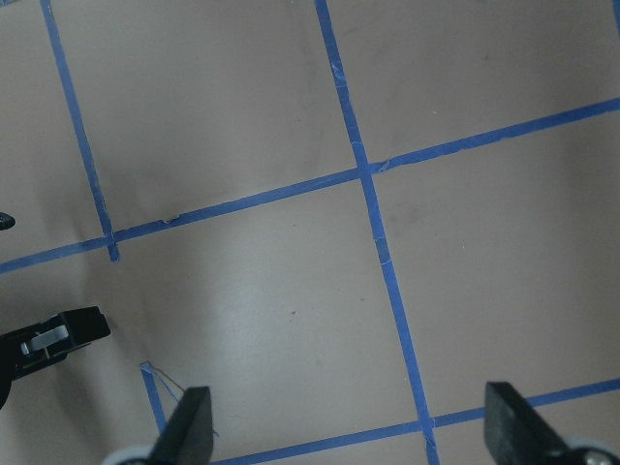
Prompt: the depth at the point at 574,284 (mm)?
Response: 396 millimeters

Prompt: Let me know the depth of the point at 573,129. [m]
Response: 0.384 meters

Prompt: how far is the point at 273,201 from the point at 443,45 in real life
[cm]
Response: 19.9 centimeters

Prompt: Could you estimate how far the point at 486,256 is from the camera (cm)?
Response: 39.9 centimeters

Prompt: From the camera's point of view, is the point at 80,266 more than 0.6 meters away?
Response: no

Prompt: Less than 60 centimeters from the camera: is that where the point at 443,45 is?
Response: yes

